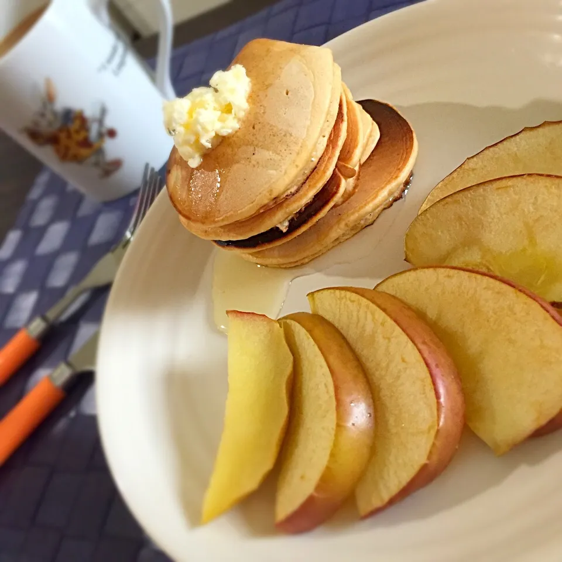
what depth is the whipped butter pat at [207, 113] at
Around 26.0 cm

The length of the golden brown pancake at [263, 136] is what?
Around 6.9 cm

20 cm of clearance, enough for the stack of mini pancakes at [294, 162]? True or false?
True

Roughly how long would you say the whipped butter pat at [207, 113] is?
Around 3.4 cm

The apple slice at [398, 392] or the golden brown pancake at [263, 136]: which one is nearer the camera?
The apple slice

